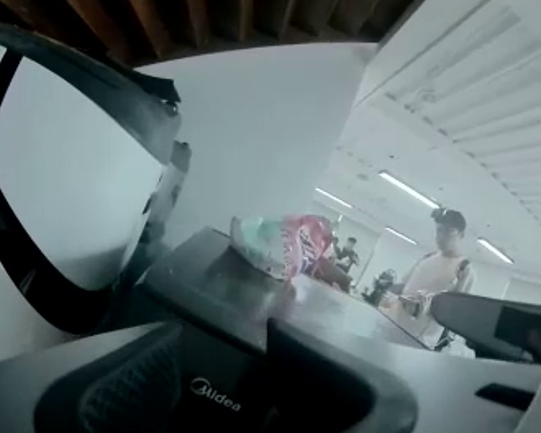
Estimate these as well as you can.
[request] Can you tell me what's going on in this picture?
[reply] A tilted, wide-angle view shows a colorful plastic package lying on a shiny surface in a bright indoor room, with people in the background and dark gripper parts up close.
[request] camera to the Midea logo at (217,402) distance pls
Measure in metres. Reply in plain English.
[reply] The Midea logo at (217,402) lies at roughly 0.19 metres from the camera.
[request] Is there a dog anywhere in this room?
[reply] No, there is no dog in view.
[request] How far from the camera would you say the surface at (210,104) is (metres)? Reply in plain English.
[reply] From where the picture was taken, the surface at (210,104) is about 1.67 metres away.
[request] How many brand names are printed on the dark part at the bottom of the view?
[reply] There is one.
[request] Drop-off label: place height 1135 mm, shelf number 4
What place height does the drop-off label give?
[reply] 1135 mm
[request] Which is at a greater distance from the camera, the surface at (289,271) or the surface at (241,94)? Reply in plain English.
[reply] Between the surface at (289,271) and the surface at (241,94), the object deeper in the scene is the surface at (241,94).
